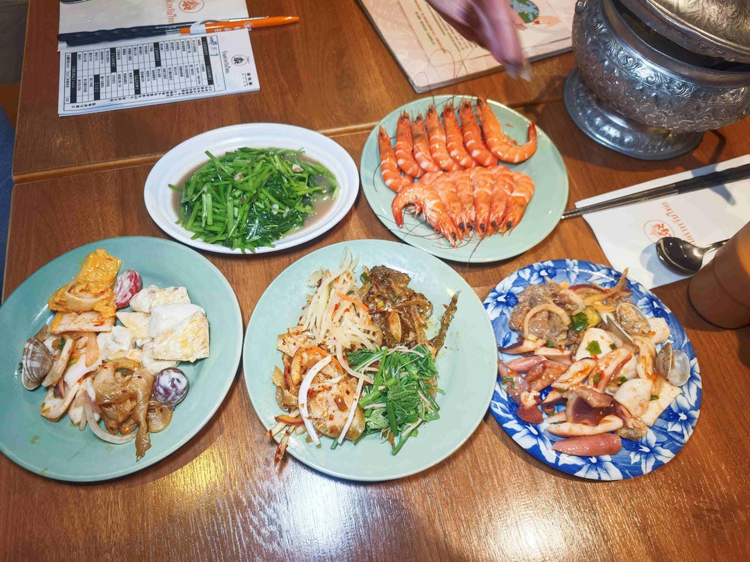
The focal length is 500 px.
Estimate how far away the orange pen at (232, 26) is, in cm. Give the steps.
Opposite edges: (179, 30), (299, 19)
Real size across the line of sight ≈ 14.1 cm
Size in the image = √((299 − 179)² + (30 − 19)²) = 121 px
Depth = focal length × real size ÷ size in the image = 500 × 14.1 ÷ 121 = 58.3 cm
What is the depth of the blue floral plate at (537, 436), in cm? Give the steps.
Opposite edges: (588, 261), (588, 478)
Real size across the line of sight ≈ 18.3 cm
Size in the image = 478 − 261 = 217 px
Depth = focal length × real size ÷ size in the image = 500 × 18.3 ÷ 217 = 42.2 cm
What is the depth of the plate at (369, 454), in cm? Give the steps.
Opposite edges: (242, 360), (496, 360)
Real size across the line of sight ≈ 20.9 cm
Size in the image = 496 − 242 = 254 px
Depth = focal length × real size ÷ size in the image = 500 × 20.9 ÷ 254 = 41.1 cm
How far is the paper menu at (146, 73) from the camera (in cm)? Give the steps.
Opposite edges: (58, 84), (254, 59)
Real size across the line of sight ≈ 22.0 cm
Size in the image = √((254 − 58)² + (84 − 59)²) = 198 px
Depth = focal length × real size ÷ size in the image = 500 × 22.0 ÷ 198 = 55.6 cm
